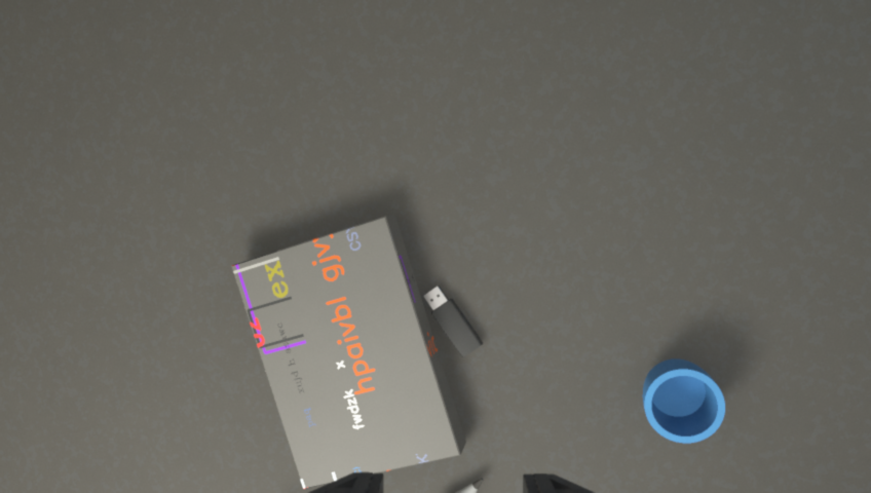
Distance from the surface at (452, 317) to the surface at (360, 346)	6.3 centimetres
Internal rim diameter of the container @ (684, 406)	3.6 centimetres
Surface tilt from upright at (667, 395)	90 degrees
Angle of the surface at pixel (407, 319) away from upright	90 degrees
